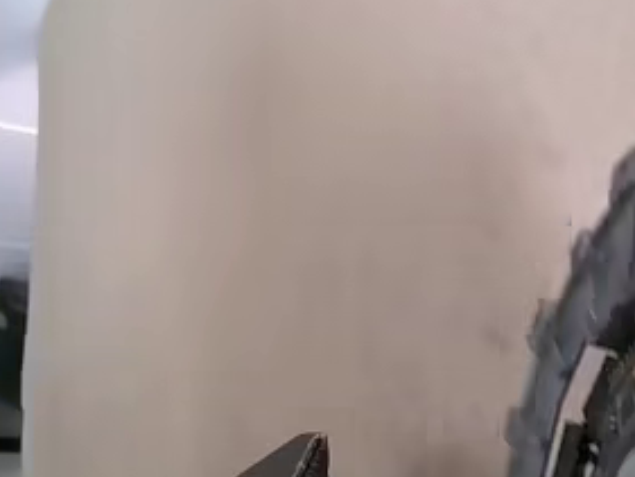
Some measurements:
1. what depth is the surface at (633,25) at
15.9 centimeters
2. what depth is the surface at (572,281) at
11.1 centimeters
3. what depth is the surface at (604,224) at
10.4 centimeters
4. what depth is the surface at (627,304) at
9.5 centimeters
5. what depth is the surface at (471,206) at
19.6 centimeters
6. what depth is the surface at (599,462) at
9.7 centimeters
